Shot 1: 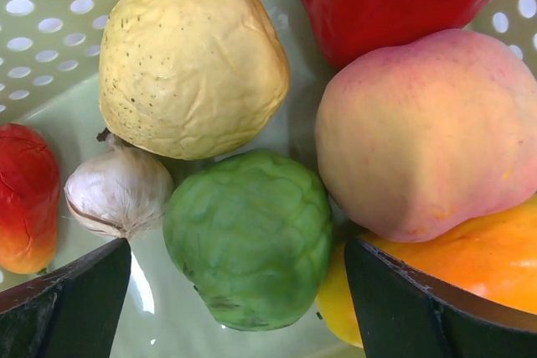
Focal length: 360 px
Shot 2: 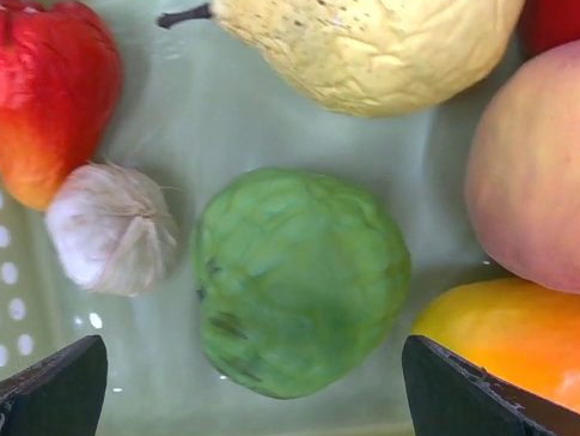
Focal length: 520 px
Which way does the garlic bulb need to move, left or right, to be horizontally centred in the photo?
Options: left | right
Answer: right
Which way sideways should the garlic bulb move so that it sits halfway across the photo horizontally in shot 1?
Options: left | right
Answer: right
